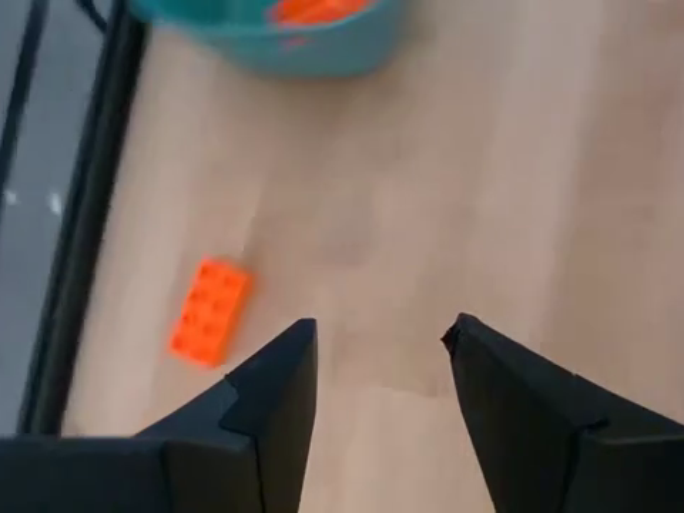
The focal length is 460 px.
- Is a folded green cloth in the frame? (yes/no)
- No
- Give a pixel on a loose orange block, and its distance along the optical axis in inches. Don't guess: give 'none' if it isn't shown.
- [210, 309], 11.1 inches
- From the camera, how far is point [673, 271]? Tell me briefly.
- Looks like 9.4 inches.
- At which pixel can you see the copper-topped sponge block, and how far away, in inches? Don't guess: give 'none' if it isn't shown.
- none
